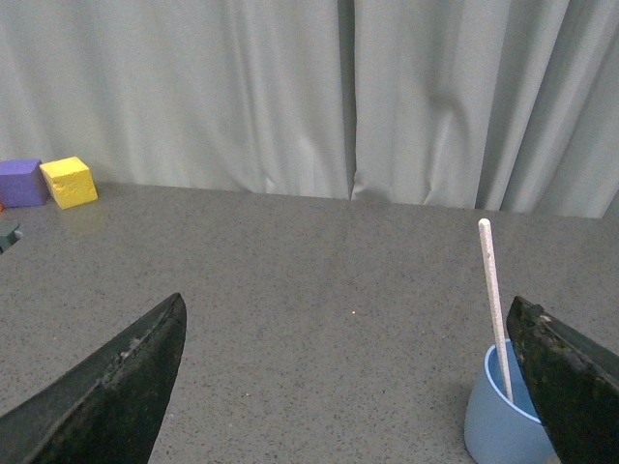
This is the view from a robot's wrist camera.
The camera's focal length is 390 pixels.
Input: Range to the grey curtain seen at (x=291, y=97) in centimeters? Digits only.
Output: 61.8
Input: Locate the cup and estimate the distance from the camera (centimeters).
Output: (x=503, y=417), 27.3 centimetres
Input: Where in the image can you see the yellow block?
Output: (x=71, y=183)
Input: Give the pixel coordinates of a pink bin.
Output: No pink bin in view
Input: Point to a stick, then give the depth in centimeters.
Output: (x=493, y=301), 27.4 centimetres
